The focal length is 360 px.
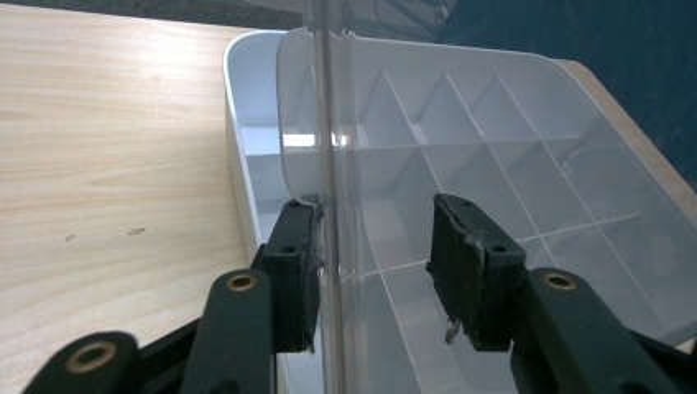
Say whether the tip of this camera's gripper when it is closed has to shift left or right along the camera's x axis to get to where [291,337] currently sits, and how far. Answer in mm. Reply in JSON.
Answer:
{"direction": "left", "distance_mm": 23}

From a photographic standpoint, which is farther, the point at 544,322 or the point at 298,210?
the point at 298,210

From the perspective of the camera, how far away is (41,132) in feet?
0.726

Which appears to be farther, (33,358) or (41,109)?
(41,109)

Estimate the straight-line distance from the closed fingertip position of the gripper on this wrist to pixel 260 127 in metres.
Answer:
0.193

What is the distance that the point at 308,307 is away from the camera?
79 mm

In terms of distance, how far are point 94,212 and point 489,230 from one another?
220 millimetres

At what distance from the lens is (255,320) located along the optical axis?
6.0cm

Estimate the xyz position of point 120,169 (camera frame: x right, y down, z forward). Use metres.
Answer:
(-0.144, -0.017, 0.226)

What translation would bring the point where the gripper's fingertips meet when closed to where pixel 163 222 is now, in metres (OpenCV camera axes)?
(-0.124, 0.009, 0.106)

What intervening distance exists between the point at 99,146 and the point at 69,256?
7.5 centimetres

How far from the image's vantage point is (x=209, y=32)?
0.316 m

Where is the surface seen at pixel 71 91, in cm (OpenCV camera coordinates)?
(-18.9, -7.2, 24.2)

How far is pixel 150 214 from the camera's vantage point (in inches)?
8.58

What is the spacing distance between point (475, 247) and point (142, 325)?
0.184 metres

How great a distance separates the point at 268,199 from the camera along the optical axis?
0.240 metres

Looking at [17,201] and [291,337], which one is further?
[17,201]

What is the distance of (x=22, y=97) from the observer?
22.9 centimetres

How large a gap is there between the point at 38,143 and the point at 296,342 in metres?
0.236

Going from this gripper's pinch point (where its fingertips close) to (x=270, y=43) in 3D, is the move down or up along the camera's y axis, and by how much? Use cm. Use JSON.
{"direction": "up", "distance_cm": 10.5}

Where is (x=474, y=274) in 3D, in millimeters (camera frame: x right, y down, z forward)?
(28, 17, 78)

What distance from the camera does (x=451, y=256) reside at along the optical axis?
0.293 ft

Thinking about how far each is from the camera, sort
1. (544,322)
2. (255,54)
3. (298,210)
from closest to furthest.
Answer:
(544,322)
(298,210)
(255,54)

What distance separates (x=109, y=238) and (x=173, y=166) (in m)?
0.060

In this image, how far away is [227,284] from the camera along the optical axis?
7.0cm

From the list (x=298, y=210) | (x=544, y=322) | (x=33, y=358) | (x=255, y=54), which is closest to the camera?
(x=544, y=322)
